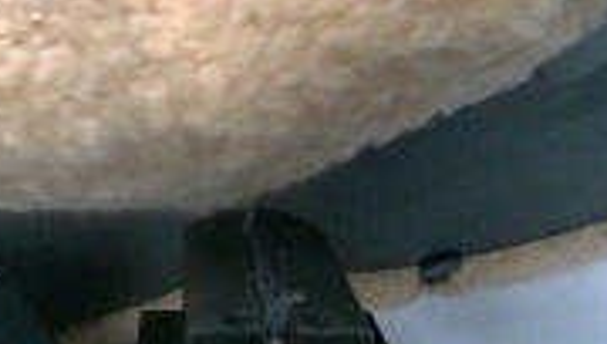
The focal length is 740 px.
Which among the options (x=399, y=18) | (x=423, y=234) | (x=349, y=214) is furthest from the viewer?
(x=423, y=234)

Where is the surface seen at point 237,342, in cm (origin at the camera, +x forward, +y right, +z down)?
(7.7, -0.7, 1.8)

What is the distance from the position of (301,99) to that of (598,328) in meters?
0.123

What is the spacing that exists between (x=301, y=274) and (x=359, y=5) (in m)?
0.032

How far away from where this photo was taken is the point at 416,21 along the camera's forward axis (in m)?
0.071

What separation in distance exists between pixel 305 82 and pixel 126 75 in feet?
0.057

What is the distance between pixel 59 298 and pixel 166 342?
0.067 m

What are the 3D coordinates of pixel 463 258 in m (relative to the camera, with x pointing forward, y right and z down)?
(0.175, 0.036, 0.020)

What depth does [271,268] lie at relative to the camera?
89mm

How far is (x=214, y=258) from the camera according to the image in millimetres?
91

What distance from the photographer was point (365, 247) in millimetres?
146

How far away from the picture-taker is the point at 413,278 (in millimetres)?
175

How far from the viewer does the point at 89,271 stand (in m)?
0.131

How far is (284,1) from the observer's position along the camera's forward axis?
0.070 metres

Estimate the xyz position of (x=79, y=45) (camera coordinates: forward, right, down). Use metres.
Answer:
(0.069, -0.022, -0.012)

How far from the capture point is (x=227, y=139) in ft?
0.252

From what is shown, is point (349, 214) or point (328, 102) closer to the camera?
point (328, 102)

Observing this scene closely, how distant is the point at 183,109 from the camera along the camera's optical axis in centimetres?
7.4

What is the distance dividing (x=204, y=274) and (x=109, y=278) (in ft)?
0.193

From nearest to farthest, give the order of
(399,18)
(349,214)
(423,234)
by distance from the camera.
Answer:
1. (399,18)
2. (349,214)
3. (423,234)
